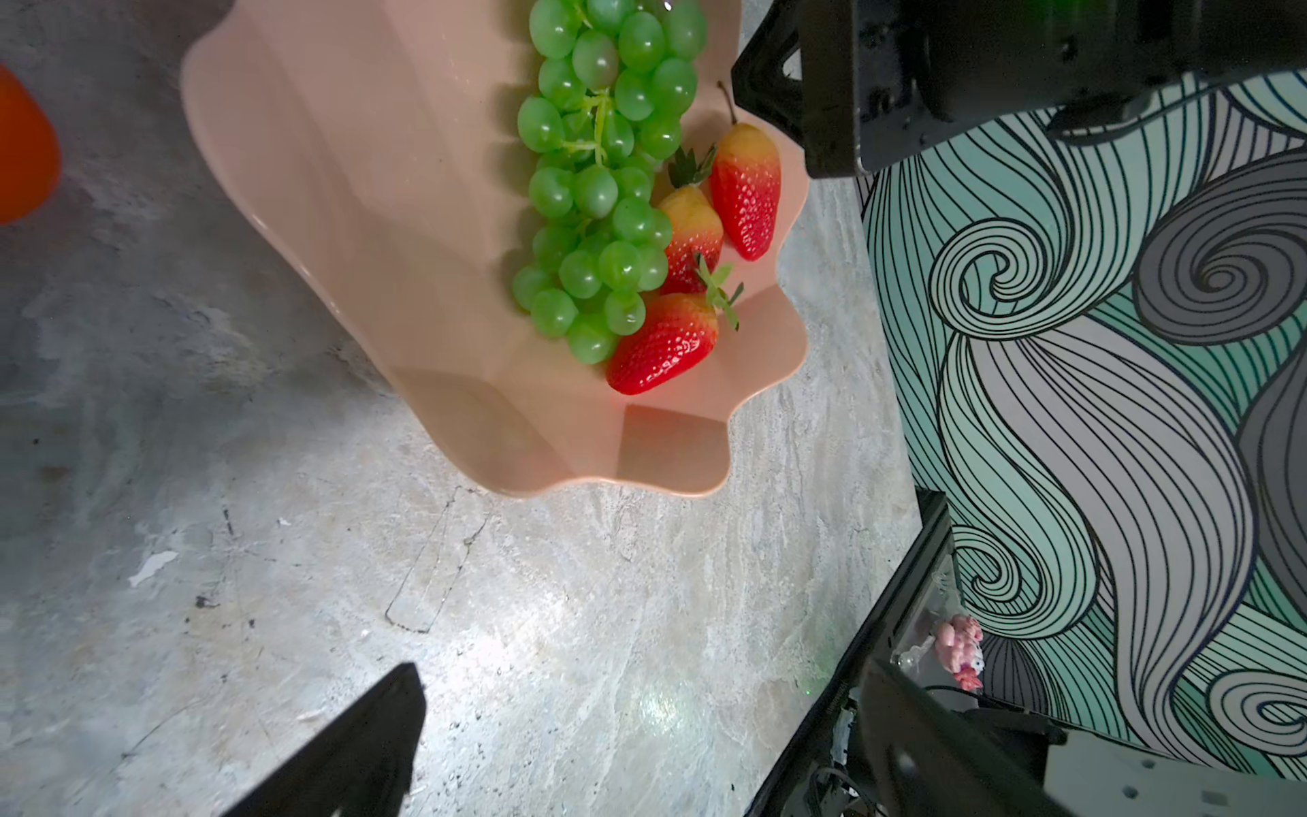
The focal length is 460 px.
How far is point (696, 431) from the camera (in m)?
0.214
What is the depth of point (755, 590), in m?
0.315
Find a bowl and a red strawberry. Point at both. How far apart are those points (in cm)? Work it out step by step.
Bowl: at (351, 103), depth: about 14.4 cm
Red strawberry: at (746, 171), depth: about 22.2 cm
Offset across the image: about 14.3 cm
Depth offset = 22.2 - 14.4 = 7.8 cm
Straight-line distance = sqrt(offset across the image^2 + depth offset^2) = sqrt(14.3^2 + 7.8^2) = 16.3 cm
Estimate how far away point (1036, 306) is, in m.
0.442
